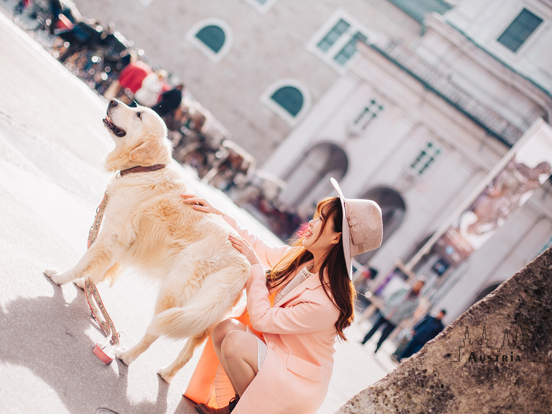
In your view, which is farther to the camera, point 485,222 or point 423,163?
point 423,163

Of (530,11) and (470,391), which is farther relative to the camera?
(530,11)

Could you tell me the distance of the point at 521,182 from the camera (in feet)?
41.0

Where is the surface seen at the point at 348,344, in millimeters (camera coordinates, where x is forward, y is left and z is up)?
(7837, -1446, -2752)

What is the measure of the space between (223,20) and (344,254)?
2457 cm

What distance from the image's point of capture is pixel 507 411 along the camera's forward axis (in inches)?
79.2

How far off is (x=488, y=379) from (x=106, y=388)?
2.15m

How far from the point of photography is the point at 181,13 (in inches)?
930

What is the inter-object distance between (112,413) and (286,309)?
3.77ft

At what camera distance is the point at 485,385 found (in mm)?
2046

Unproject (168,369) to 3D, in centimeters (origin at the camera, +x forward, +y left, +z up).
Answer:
(285, 80, -121)

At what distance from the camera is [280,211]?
15275mm

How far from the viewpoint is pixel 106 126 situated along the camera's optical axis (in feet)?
9.99

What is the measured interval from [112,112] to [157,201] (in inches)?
33.8

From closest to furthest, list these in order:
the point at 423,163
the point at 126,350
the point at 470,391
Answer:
the point at 470,391, the point at 126,350, the point at 423,163

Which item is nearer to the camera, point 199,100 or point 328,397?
point 328,397

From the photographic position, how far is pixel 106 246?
9.20 feet

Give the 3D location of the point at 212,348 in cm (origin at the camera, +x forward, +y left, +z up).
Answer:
(274, 45, -100)

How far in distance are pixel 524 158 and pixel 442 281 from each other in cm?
557

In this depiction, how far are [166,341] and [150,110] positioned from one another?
6.42 ft

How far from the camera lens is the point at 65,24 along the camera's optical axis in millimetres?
10517

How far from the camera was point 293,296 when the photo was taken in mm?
2451

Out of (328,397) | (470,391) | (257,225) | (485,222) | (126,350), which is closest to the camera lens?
(470,391)
